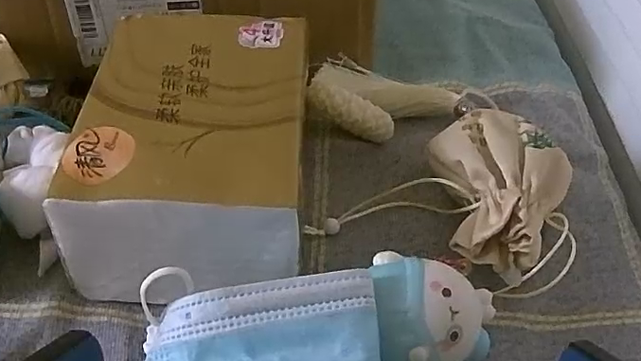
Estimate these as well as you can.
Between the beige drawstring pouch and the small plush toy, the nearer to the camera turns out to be the small plush toy.
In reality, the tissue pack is 3.7 inches wide.
